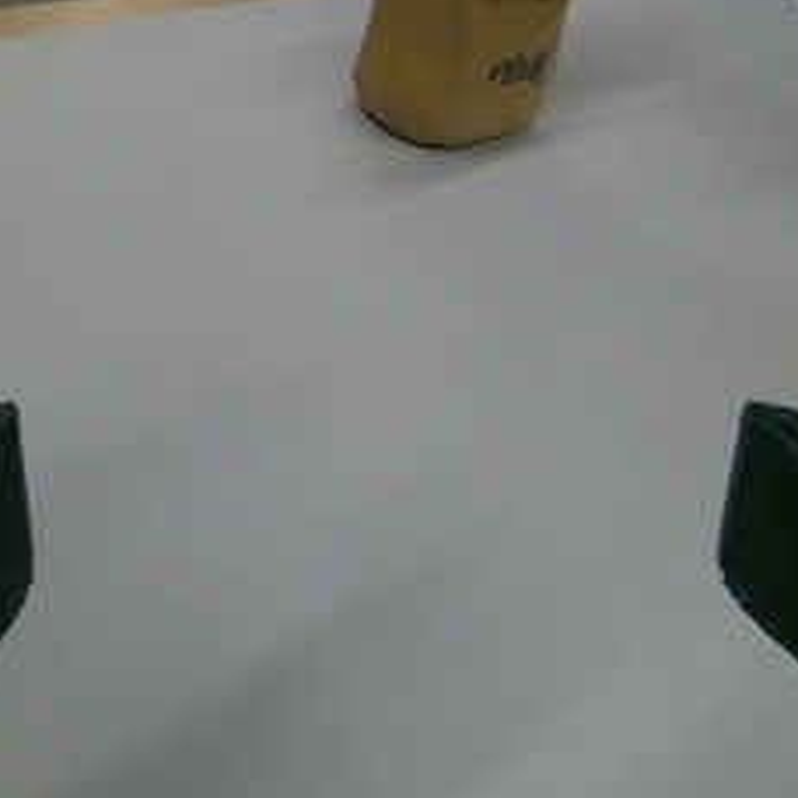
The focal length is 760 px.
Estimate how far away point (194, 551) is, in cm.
17.0
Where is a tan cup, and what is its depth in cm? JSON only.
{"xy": [456, 57], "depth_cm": 29.0}
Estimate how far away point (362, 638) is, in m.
0.158
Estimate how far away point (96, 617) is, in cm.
15.7
